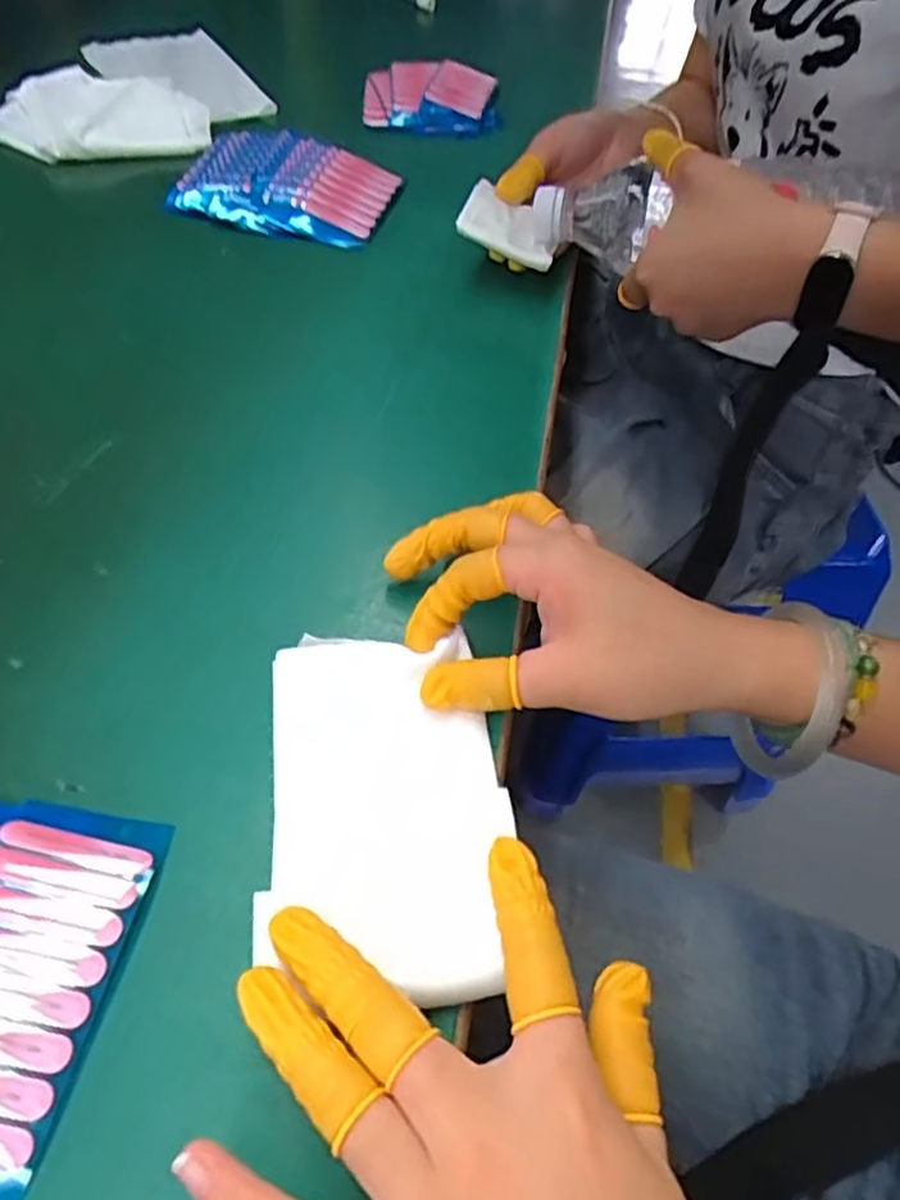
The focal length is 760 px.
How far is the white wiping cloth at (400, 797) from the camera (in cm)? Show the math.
Edge pixels: (454, 632), (451, 1006)
Physical span ≈ 13.9 cm
Span in the image = √((454 − 451)² + (1006 − 632)²) = 374 px
Distance = focal length × physical span ÷ span in the image = 760 × 13.9 ÷ 374 = 28.2 cm
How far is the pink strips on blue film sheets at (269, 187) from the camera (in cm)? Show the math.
Edge pixels: (194, 161), (386, 213)
Physical span ≈ 14.6 cm
Span in the image = √((386 − 194)² + (213 − 161)²) = 199 px
Distance = focal length × physical span ÷ span in the image = 760 × 14.6 ÷ 199 = 55.8 cm
